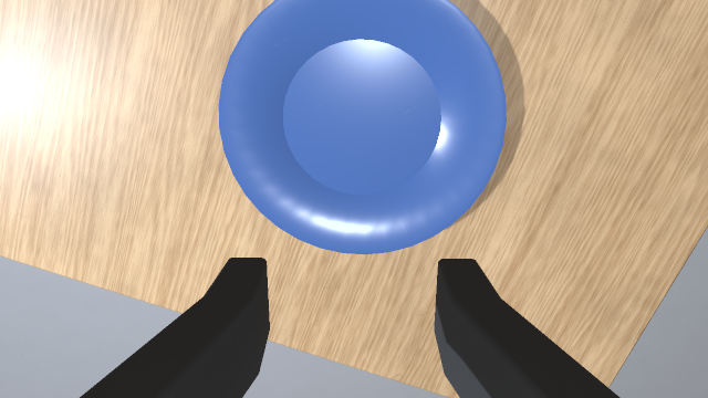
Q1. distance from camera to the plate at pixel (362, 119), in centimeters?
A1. 38.8 cm

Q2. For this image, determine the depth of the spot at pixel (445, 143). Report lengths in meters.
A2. 0.389 m

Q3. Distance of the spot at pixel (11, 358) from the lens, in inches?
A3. 60.4 in

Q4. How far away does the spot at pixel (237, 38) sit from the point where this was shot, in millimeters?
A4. 377 mm

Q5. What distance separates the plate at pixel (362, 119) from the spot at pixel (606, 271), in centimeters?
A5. 20.3 cm

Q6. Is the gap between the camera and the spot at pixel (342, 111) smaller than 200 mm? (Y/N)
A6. N

